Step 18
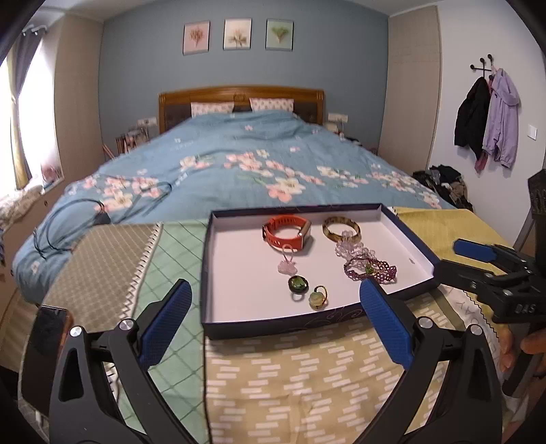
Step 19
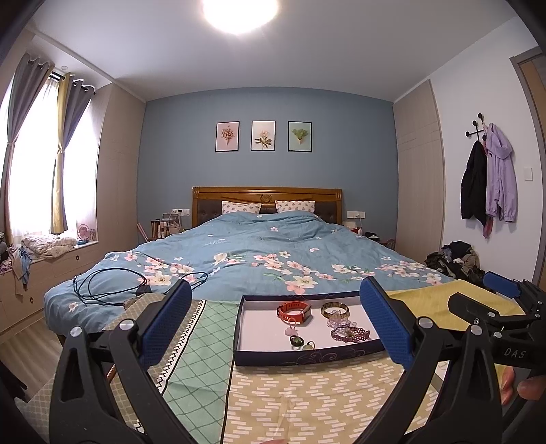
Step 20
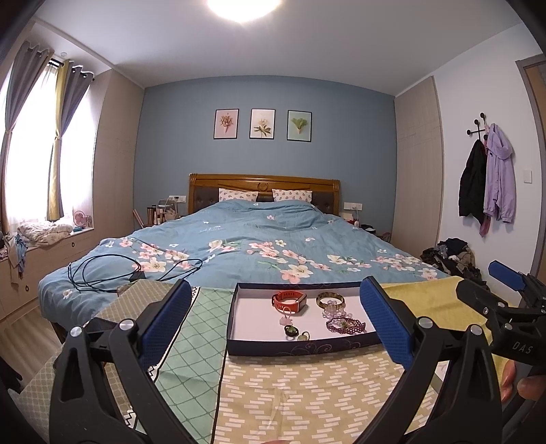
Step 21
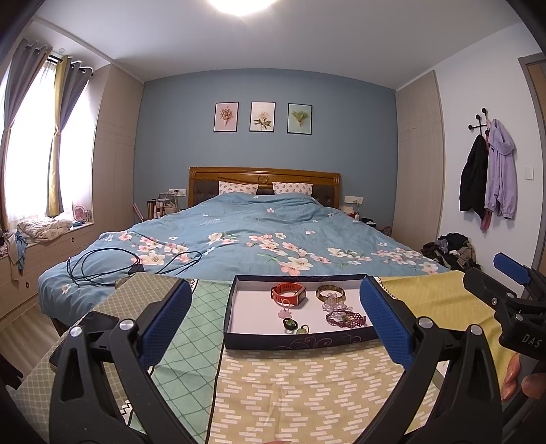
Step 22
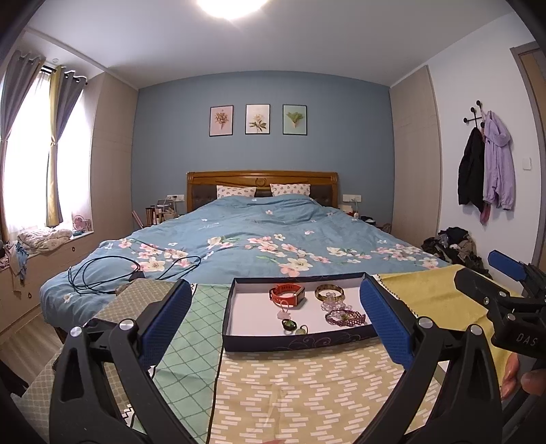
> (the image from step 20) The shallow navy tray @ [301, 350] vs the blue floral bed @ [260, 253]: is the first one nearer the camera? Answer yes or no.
Yes.
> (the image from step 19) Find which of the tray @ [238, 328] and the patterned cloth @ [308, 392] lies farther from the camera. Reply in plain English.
I think the tray.
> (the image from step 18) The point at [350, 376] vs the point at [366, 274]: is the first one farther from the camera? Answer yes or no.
No.
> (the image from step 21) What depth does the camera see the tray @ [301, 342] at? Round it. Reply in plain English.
The camera is 0.26 m from the tray @ [301, 342].
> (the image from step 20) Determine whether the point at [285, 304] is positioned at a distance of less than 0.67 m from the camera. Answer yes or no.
Yes.
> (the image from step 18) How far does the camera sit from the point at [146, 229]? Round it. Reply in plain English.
0.30 m.
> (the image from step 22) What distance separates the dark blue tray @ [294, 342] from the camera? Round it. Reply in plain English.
Maybe 0.25 m.
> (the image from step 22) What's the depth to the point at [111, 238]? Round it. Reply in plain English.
About 2.03 m from the camera.
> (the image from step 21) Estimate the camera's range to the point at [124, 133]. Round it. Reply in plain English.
It's roughly 2.06 m from the lens.
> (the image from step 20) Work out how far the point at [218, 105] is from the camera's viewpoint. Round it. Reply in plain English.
2.35 m.
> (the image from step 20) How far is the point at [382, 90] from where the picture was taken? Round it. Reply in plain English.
Somewhere near 2.25 m.
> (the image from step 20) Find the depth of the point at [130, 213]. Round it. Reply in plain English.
2.45 m, roughly.
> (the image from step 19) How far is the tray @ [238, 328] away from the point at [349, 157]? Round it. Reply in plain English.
About 2.60 m apart.
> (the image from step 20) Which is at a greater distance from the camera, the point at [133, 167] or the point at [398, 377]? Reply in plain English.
The point at [133, 167] is the farther one.
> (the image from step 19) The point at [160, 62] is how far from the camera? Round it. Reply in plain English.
About 1.54 m.
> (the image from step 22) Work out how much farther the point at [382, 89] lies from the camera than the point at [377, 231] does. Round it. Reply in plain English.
by 1.00 m
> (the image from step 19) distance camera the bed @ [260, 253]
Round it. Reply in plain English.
The depth is 1.03 m.
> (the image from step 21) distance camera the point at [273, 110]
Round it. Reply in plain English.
The camera is 2.34 m from the point at [273, 110].
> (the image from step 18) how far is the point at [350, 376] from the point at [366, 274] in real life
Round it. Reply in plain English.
Close to 0.13 m.
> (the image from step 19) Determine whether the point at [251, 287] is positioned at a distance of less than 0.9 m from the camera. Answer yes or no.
Yes.
